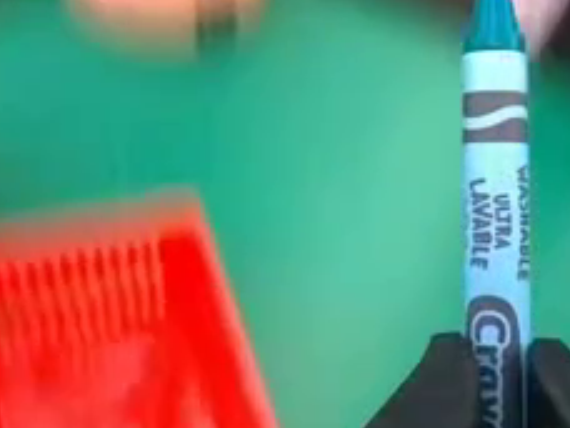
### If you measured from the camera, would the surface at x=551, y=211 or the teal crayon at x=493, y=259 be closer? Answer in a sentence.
Comparing how far the surface at x=551, y=211 and the teal crayon at x=493, y=259 are from the camera, the nearer is the teal crayon at x=493, y=259.

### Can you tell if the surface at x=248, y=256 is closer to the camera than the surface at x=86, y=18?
Yes.

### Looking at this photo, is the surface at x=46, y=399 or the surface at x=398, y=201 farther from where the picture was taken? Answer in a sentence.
Comparing the surface at x=46, y=399 with the surface at x=398, y=201, the object at greater depth is the surface at x=398, y=201.

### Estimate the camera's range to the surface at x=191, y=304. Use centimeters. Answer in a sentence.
The distance from the camera to the surface at x=191, y=304 is 39.2 cm.

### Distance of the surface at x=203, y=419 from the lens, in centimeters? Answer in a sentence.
The range from the camera to the surface at x=203, y=419 is 37.9 cm.

